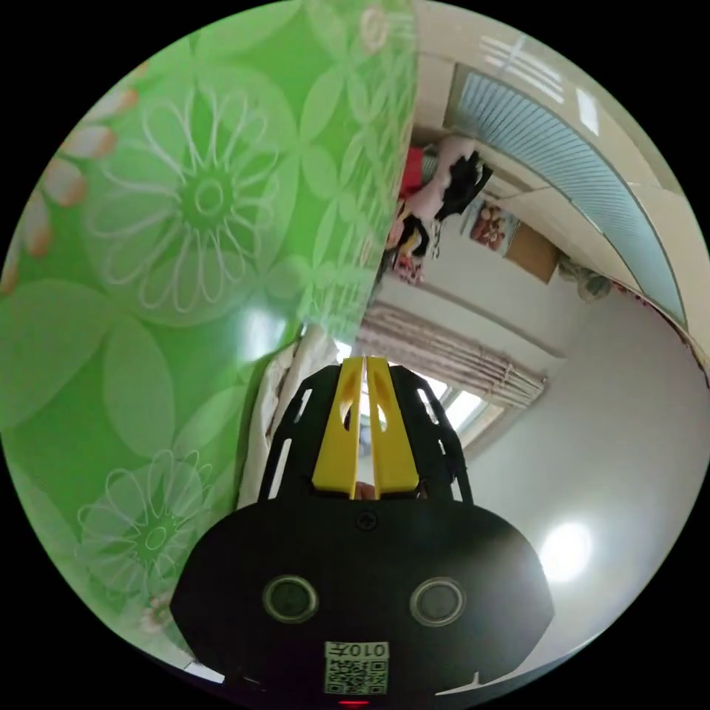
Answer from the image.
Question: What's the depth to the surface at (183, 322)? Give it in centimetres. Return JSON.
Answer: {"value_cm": 9.3}

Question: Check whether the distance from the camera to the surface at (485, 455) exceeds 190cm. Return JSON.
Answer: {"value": true}

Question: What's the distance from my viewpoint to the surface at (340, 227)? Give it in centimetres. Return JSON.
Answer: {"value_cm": 26.0}

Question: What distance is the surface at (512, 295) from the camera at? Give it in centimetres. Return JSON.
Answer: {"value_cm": 161.6}

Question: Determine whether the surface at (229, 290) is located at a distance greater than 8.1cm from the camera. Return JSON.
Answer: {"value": true}

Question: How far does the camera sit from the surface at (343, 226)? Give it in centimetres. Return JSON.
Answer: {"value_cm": 26.8}

